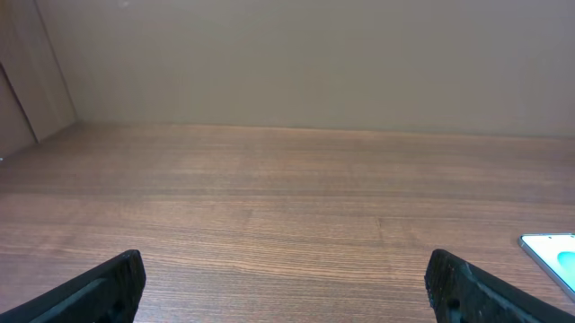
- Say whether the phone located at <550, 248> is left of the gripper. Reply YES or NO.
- NO
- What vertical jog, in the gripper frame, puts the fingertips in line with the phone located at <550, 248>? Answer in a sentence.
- Move the gripper 157 millimetres down.
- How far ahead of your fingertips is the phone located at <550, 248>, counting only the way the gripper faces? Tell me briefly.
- 178 millimetres from the fingertips.
